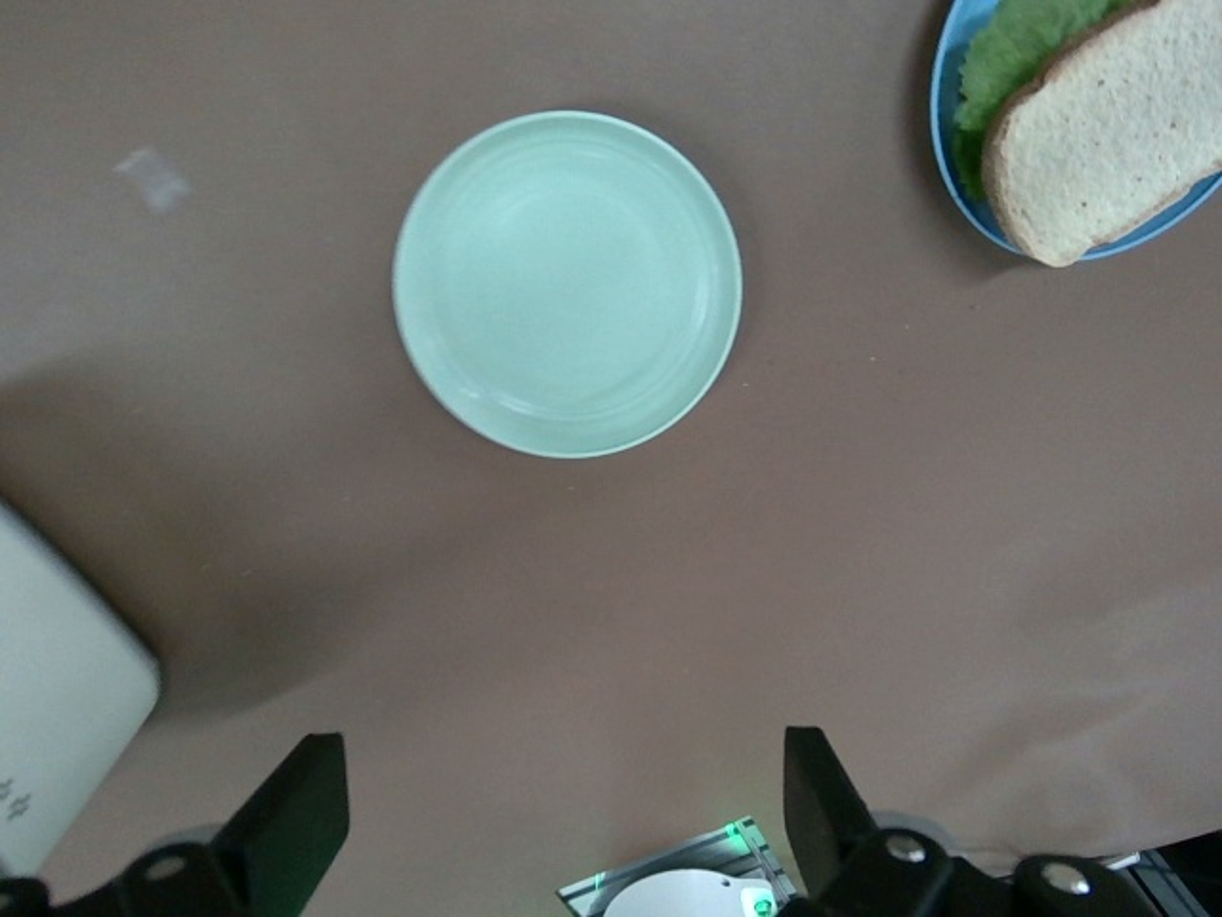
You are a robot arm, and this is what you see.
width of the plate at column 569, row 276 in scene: 7.9 inches
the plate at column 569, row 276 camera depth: 17.2 inches
